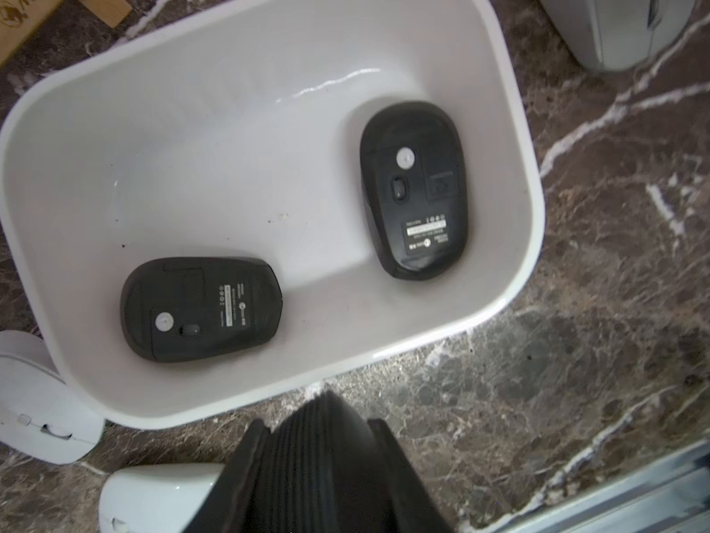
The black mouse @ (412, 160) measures 57 millimeters across.
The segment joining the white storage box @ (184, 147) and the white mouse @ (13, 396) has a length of 181 millimeters.
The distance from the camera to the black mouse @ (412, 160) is 167 millimeters.
